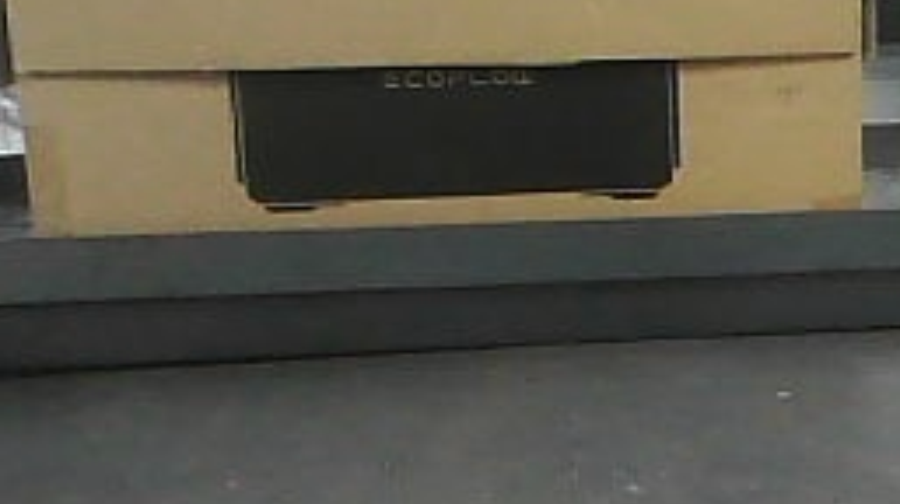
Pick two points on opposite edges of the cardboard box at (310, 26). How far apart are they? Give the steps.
True size ≈ 45.3 cm
Opposite edges: (10, 30), (864, 21)
Size in the image = √((864 − 10)² + (30 − 21)²) = 854 px
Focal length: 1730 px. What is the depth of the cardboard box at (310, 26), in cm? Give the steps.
Distance from the camera = focal length × true size ÷ size in the image = 1730 × 45.3 ÷ 854 = 91.8 cm
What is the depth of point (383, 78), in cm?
94.2
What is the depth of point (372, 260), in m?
0.944
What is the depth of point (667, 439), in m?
0.886
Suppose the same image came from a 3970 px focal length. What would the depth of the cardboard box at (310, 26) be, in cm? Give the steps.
Distance from the camera = focal length × true size ÷ size in the image = 3970 × 45.3 ÷ 854 = 210.6 cm
